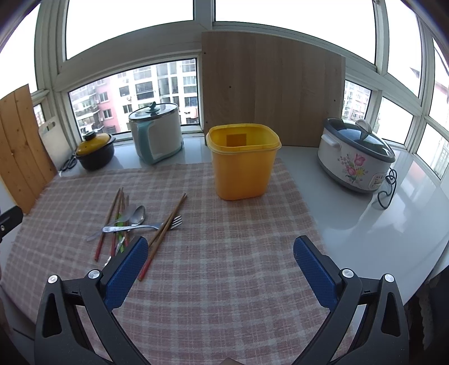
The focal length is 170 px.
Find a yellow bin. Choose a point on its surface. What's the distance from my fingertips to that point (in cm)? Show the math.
Where the fingertips would meet: pixel (222, 234), depth ≈ 12.9 cm
Yellow bin: pixel (244, 150), depth ≈ 29.9 cm
Ahead = object depth - fingertip depth = 29.9 - 12.9 = 17.0 cm
Right of the fingertips ≈ 3.9 cm
Down from the fingertips ≈ -10.2 cm
Total distance = √(ahead² + right² + down²) = √(17.0² + 3.9² + (-10.2)²) = 20.2 cm
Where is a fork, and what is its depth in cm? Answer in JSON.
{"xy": [176, 222], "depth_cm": 34.5}
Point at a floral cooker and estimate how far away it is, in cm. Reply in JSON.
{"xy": [353, 154], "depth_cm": 34.7}
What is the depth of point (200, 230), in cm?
33.4
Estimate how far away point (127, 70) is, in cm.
49.3
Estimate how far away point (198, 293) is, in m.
0.239
